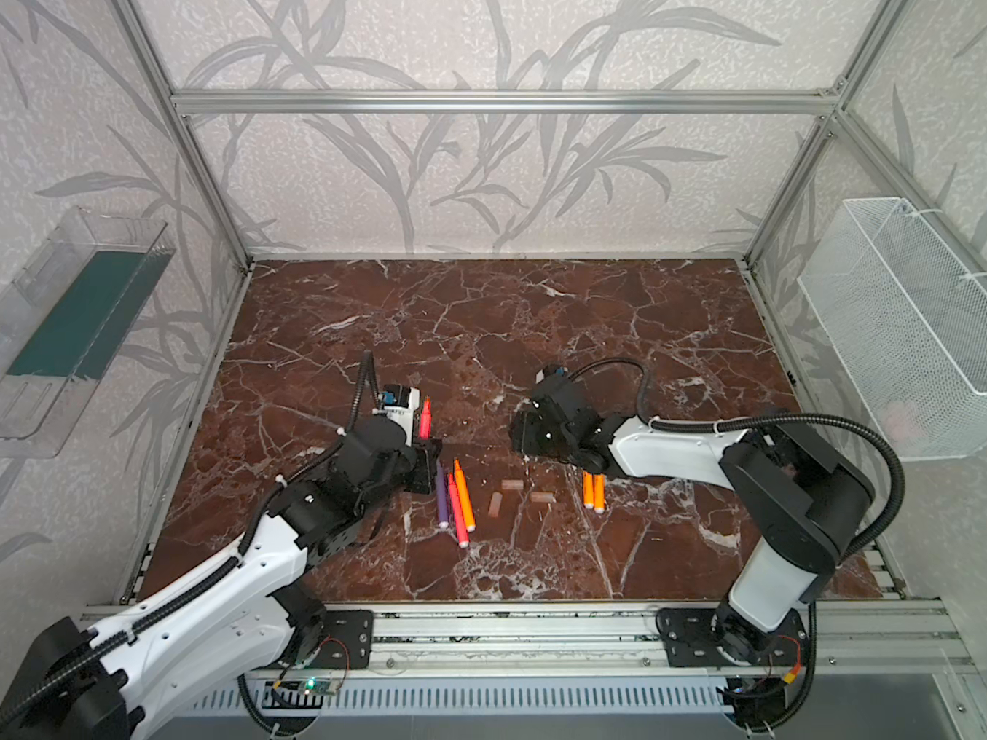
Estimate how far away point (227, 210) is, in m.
1.153
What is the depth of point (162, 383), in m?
0.975
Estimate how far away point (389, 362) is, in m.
1.060
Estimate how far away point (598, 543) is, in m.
0.842
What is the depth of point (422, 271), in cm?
121.7
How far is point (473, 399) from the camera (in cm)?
100.8
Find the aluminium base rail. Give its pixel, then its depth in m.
(479, 640), 0.766 m
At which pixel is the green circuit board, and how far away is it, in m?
(309, 693), 0.719 m
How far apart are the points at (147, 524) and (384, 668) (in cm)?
48.1
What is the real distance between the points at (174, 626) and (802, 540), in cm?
54.6
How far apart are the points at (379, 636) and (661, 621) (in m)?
0.403
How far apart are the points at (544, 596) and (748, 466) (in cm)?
44.4
